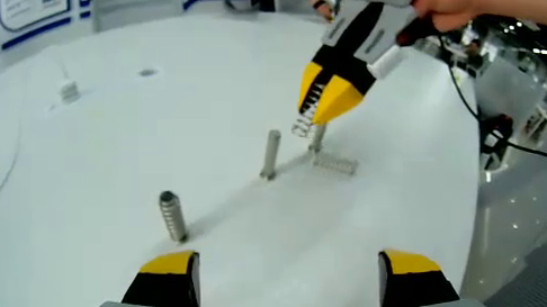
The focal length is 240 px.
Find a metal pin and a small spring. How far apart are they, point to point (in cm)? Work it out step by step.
Metal pin: pixel (275, 136), depth ≈ 22.1 cm
Small spring: pixel (330, 162), depth ≈ 28.9 cm
Offset across the image ≈ 7.1 cm
Depth offset = 28.9 - 22.1 = 6.8 cm
Distance = sqrt(offset across the image^2 + depth offset^2) = sqrt(7.1^2 + 6.8^2) = 9.8 cm
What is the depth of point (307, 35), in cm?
86.0
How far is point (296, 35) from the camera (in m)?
0.827
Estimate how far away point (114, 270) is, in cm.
13.7
